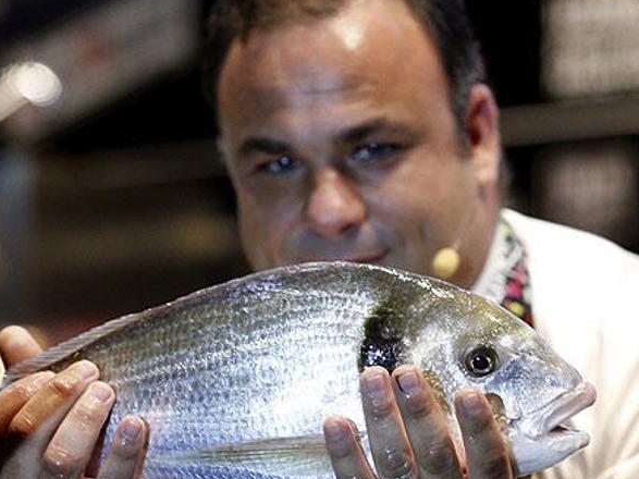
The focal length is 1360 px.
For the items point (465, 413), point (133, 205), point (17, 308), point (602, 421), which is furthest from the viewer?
point (133, 205)

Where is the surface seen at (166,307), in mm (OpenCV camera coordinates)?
(-198, 88, 1752)

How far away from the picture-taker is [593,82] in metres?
5.83

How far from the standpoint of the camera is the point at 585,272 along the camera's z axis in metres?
2.24

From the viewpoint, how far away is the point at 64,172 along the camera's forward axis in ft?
23.1

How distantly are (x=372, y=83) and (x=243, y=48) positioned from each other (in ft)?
0.80

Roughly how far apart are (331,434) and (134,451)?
0.84ft

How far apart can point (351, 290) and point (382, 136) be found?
1.72 feet

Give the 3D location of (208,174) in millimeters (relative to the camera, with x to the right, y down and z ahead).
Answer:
(-535, -312, 6560)

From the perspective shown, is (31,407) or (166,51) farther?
(166,51)

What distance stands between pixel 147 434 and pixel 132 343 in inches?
4.8

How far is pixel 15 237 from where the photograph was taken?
5.96m

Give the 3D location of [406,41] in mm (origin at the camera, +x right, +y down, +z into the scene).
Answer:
(136, -309, 2143)

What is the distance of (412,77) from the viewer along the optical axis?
215cm

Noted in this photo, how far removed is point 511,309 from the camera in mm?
2200

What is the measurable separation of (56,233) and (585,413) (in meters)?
5.02

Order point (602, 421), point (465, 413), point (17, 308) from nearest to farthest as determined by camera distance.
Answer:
point (465, 413) < point (602, 421) < point (17, 308)

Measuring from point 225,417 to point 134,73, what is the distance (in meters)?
4.45

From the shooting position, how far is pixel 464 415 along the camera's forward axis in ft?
5.04

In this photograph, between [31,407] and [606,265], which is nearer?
[31,407]

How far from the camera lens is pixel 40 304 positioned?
6.34m

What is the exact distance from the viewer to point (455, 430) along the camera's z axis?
157 cm

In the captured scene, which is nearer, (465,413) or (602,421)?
(465,413)
